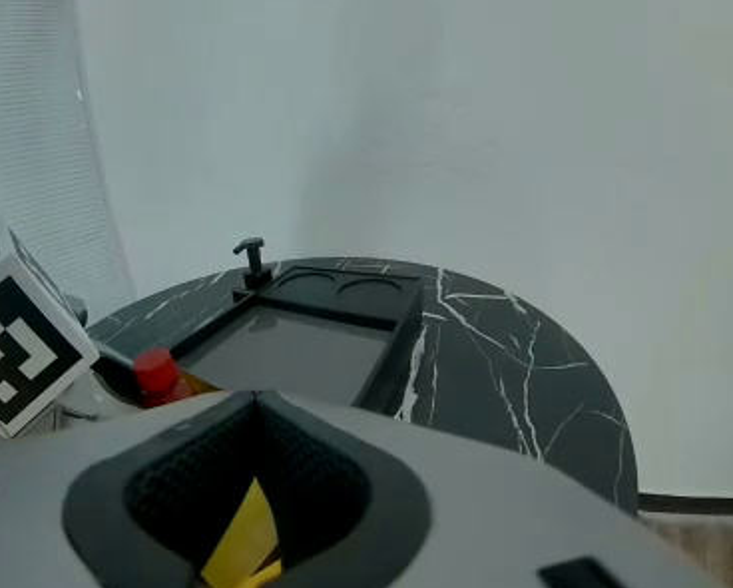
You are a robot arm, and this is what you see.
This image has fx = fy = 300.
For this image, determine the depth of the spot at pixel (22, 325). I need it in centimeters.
Around 7.3 centimeters.

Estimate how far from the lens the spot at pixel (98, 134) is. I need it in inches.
Maybe 28.8 inches.

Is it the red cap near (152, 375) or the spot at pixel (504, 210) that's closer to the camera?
The red cap near (152, 375) is closer to the camera.

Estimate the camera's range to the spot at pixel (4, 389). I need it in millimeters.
It's roughly 68 millimeters from the lens.

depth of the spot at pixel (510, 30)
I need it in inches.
17.5 inches.

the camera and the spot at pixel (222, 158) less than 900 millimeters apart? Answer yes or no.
Yes.

